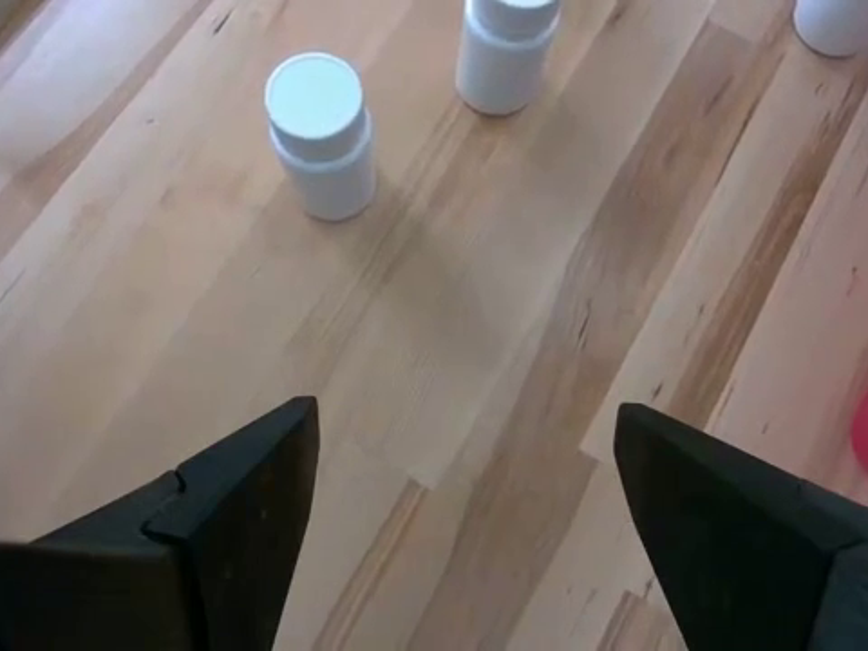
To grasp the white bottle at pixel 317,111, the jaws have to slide left.
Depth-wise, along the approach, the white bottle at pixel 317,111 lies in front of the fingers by 12.5 cm.
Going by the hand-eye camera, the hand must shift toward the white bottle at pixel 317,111 up.
